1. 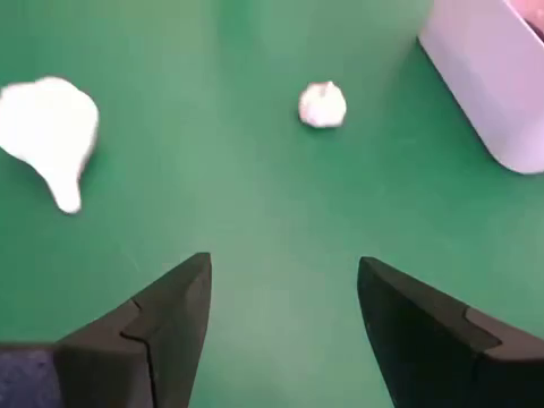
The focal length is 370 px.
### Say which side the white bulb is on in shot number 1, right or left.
left

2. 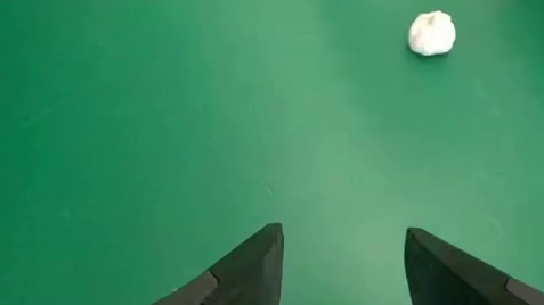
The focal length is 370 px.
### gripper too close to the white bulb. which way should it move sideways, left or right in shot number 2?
left

